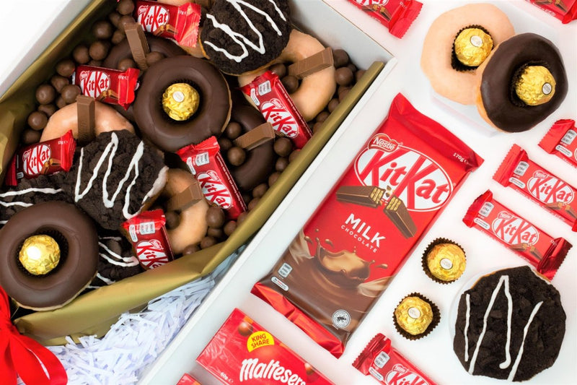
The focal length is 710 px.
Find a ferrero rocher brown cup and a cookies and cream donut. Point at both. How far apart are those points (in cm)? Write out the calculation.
Ferrero rocher brown cup: at (415, 316), depth ≈ 57.1 cm
Cookies and cream donut: at (115, 178), depth ≈ 58.9 cm
Difference in the image plane ≈ 27.0 cm
Depth difference = 58.9 − 57.1 = 1.8 cm
Straight-line distance = √(difference in the image plane² + depth difference²) = √(27.0² + 1.8²) = 27.1 cm
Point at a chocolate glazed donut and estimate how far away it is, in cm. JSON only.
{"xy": [202, 116], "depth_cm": 62.0}
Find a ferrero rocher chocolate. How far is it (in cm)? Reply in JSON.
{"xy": [40, 254], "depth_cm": 56.9}
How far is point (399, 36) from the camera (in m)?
0.62
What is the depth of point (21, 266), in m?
0.58
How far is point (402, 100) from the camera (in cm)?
60.6
